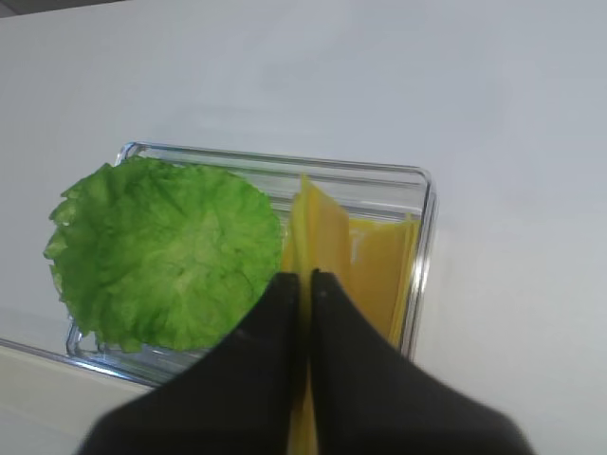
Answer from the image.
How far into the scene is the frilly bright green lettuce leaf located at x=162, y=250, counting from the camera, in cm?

29.5 cm

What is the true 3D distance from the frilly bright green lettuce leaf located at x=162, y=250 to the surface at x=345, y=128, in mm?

147 mm

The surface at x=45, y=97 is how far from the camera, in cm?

44.2 cm

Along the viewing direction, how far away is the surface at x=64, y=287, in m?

0.255 m

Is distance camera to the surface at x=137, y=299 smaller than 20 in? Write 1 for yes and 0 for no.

1

